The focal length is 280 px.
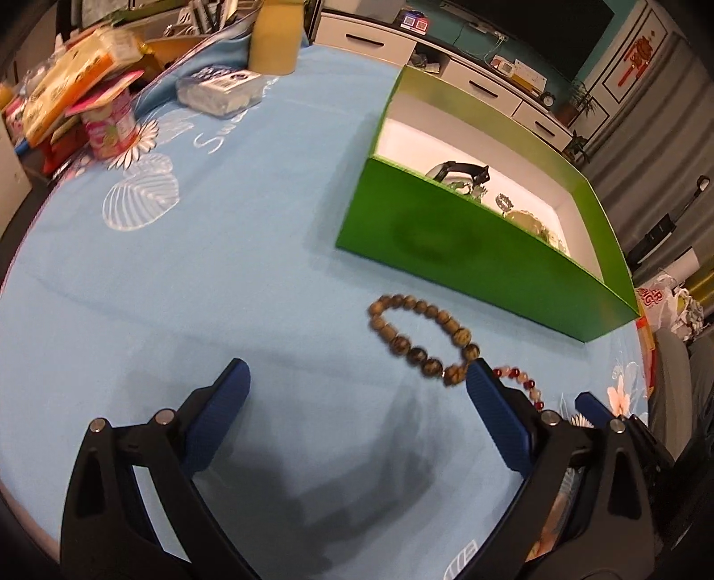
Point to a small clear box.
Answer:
[219, 89]

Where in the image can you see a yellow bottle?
(277, 33)

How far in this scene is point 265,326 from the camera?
0.453ft

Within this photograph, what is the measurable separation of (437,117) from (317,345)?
269mm

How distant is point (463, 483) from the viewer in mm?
123

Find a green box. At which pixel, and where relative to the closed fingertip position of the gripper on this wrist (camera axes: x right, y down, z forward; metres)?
(469, 249), offset (0.064, -0.053, 0.015)

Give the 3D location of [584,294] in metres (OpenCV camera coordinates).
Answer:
(0.164, 0.009, 0.147)

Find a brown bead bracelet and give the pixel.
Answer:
(422,328)

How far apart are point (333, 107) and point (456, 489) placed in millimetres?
357

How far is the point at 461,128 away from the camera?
0.259m

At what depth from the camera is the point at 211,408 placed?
76 mm

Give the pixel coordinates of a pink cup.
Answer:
(109,122)

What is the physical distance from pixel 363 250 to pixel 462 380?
102mm

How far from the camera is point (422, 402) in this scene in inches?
5.59

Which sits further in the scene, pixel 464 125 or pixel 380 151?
pixel 464 125

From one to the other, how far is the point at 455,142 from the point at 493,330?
22.3 cm

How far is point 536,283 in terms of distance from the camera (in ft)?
0.504

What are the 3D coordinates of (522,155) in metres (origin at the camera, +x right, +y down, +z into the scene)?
(0.199, -0.154, 0.261)

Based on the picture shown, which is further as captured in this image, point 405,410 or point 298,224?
point 298,224

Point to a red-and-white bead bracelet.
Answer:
(520, 381)

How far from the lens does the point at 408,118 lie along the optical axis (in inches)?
10.47

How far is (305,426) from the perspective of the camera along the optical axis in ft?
0.395
